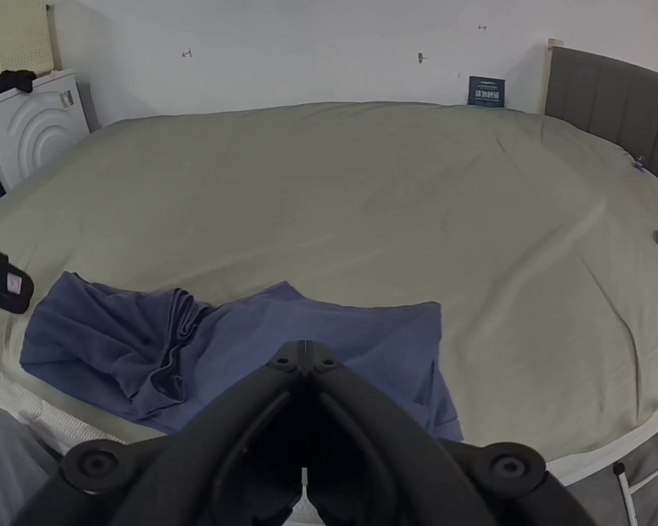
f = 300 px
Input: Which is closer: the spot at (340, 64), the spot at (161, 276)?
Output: spot at (161, 276)
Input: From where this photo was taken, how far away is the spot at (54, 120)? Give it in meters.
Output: 0.806
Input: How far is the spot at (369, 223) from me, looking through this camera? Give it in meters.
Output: 0.418
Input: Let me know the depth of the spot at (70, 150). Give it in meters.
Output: 0.798
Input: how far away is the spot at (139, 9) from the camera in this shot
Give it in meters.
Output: 0.780
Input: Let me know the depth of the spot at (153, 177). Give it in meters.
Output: 0.559
